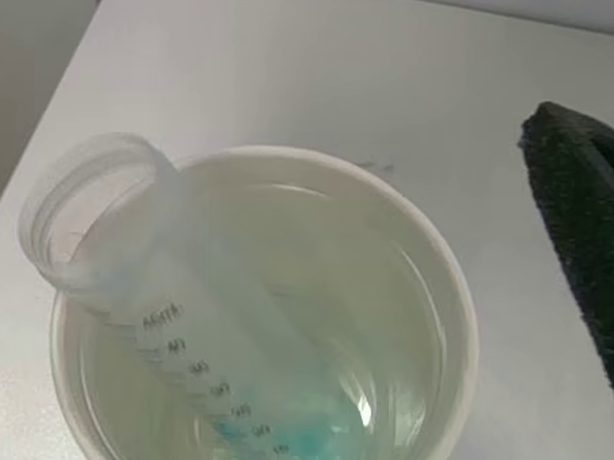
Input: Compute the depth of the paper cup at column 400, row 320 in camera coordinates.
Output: 191 millimeters.
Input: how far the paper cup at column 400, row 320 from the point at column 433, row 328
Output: 12 millimeters.
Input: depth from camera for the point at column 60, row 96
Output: 319 millimeters.
